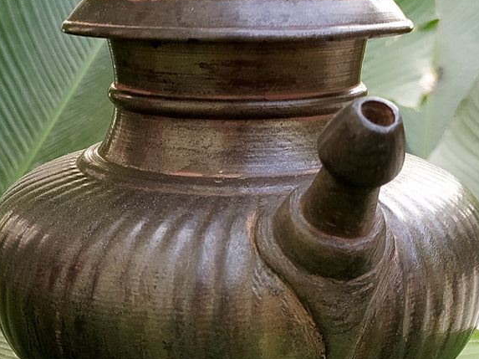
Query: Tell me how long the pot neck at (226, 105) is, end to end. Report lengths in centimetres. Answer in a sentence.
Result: I make the pot neck at (226, 105) about 6.9 centimeters.
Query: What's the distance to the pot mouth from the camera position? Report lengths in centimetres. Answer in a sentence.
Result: It's about 32.3 centimeters away.
